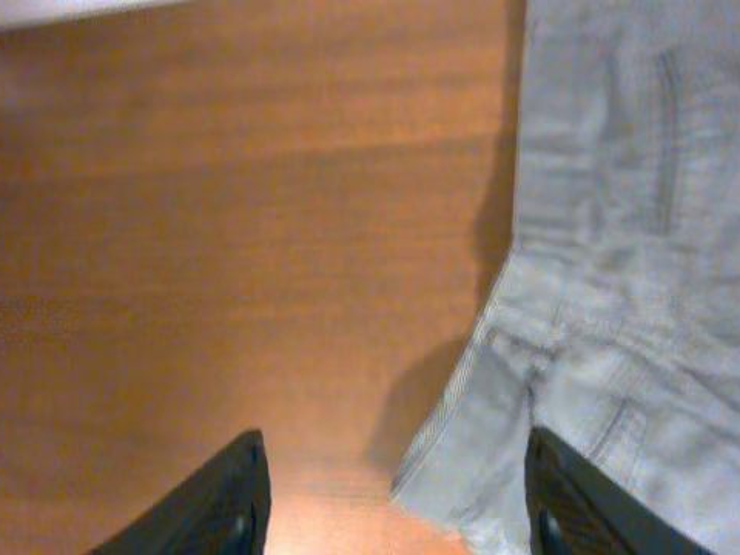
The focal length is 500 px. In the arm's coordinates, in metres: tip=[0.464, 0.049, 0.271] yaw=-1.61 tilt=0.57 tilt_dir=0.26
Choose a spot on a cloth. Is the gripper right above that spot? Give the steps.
Cloth: at (682, 338)
Where the gripper would land: (468, 360)
Offset right in the picture ≈ 0.136 m
Offset up in the picture ≈ 0.017 m
Picture right, in the arm's axes = (cos(yaw), sin(yaw)) = (cos(-1.61), sin(-1.61)) = (-0.039, -0.999)
Picture up, in the arm's axes = (-sin(yaw), cos(yaw)) = (0.999, -0.039)
Move = offset right · picture right + offset up · picture up = 0.136 · (-0.039, -0.999) + 0.017 · (0.999, -0.039) = (0.012, -0.137) m
Target = tip + move = (0.464, 0.049) + (0.012, -0.137) = (0.476, -0.088) m
Length of the move = √(0.012² + (-0.137)²) = 0.138 m
Lined up (within 0.02 m)? 0.138 ≥ 0.02, so no
